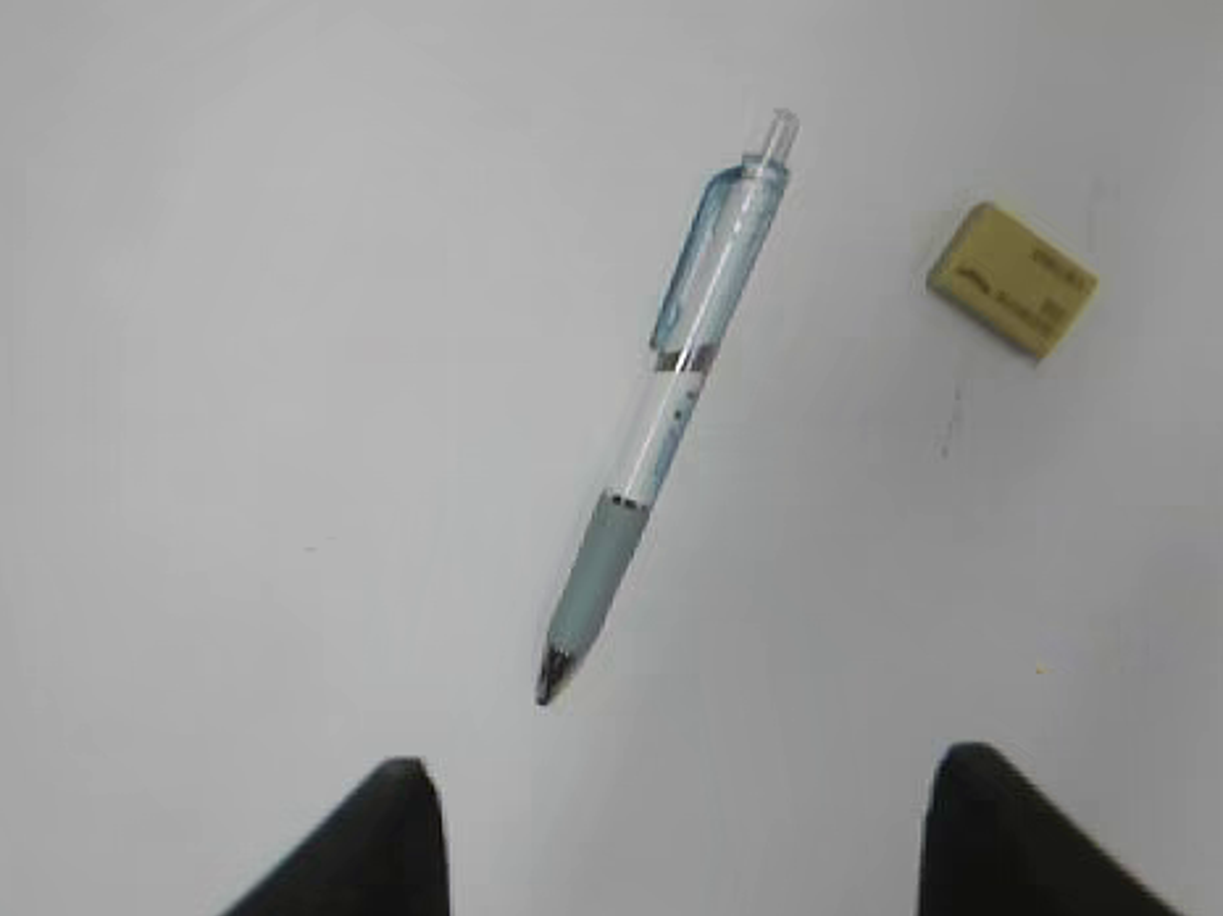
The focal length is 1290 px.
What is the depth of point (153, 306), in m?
0.284
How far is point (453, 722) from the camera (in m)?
0.314
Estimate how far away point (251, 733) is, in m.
0.310
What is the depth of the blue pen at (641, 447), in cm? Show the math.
Physical size ≈ 14.7 cm
Edges: (540, 703), (776, 112)
Size in the image = sqrt((776 - 540)^2 + (703 - 112)^2) = 636 px
Distance = focal length * physical size / size in the image = 1290 * 14.7 / 636 = 29.8 cm
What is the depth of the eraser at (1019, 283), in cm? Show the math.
Physical size ≈ 3.4 cm
Edges: (954, 240), (1074, 320)
Size in the image = sqrt((1074 - 954)^2 + (320 - 240)^2) = 144 px
Distance = focal length * physical size / size in the image = 1290 * 3.4 / 144 = 30.5 cm
